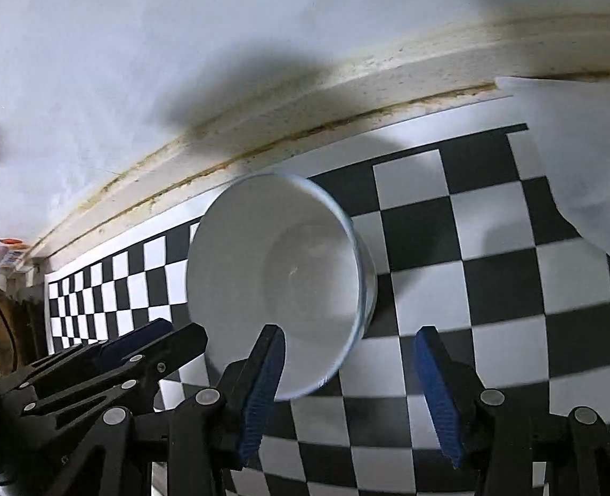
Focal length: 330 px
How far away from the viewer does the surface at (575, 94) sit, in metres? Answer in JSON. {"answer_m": 0.118}
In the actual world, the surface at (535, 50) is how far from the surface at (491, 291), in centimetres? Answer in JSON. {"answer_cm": 13.9}
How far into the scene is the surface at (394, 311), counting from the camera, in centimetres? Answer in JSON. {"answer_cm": 18.3}
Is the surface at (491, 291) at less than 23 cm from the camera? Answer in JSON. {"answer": true}
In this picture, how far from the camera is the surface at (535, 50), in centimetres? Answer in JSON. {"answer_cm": 12.0}
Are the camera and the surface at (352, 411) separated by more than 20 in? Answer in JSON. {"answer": false}
